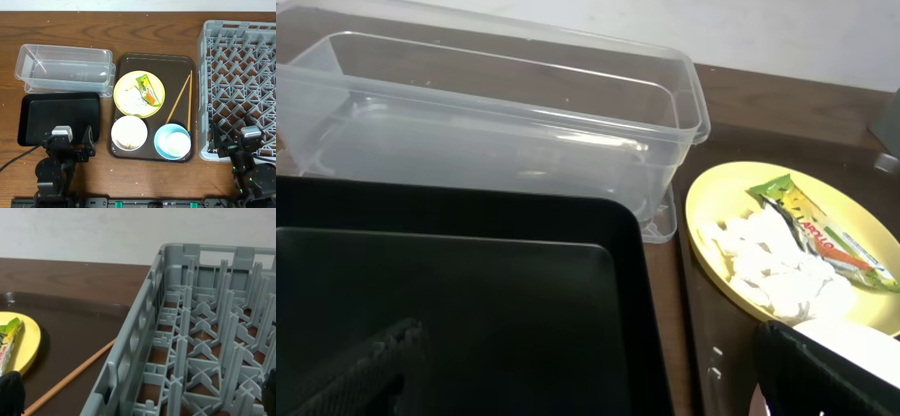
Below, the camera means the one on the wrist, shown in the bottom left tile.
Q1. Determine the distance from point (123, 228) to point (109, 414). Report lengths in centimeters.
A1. 46.1 cm.

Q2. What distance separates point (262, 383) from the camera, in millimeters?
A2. 279 mm.

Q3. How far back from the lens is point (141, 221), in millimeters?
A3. 546 mm.

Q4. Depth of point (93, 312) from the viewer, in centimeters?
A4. 42.9 cm.

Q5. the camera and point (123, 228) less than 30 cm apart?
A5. No.

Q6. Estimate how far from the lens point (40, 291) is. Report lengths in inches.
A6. 19.8 in.

